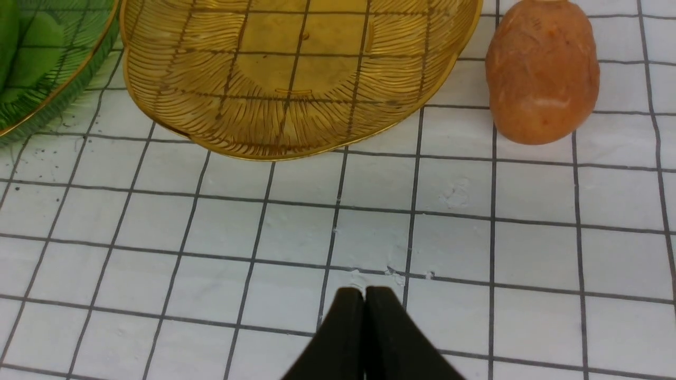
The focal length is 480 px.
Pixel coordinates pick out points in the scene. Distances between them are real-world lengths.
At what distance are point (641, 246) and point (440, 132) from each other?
0.137 meters

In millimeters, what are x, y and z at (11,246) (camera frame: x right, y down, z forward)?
(-230, 33, 328)

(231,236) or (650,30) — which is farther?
(650,30)

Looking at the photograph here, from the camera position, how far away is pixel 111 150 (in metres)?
0.350

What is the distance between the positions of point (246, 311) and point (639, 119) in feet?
0.906

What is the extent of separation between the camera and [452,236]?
293mm

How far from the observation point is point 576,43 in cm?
26.7

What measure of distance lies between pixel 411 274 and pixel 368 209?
0.050m

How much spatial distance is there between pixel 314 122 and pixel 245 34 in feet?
0.337

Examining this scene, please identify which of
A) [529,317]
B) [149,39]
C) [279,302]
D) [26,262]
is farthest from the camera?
[149,39]

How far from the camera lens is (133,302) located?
0.989 ft

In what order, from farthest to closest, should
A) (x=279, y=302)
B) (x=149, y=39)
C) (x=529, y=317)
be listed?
1. (x=149, y=39)
2. (x=279, y=302)
3. (x=529, y=317)

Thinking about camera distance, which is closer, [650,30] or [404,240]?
[404,240]

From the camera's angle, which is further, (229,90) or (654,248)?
(229,90)

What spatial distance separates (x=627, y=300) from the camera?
267mm

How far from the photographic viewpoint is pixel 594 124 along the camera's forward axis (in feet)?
1.021

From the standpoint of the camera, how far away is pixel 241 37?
1.232 feet

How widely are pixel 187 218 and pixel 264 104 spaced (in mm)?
98

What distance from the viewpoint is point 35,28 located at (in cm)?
40.7

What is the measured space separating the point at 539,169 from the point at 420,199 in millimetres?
77

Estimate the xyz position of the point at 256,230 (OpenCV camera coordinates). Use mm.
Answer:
(-60, 21, 311)

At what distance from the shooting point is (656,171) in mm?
294

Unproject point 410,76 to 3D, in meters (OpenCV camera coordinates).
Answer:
(0.044, -0.087, 0.340)
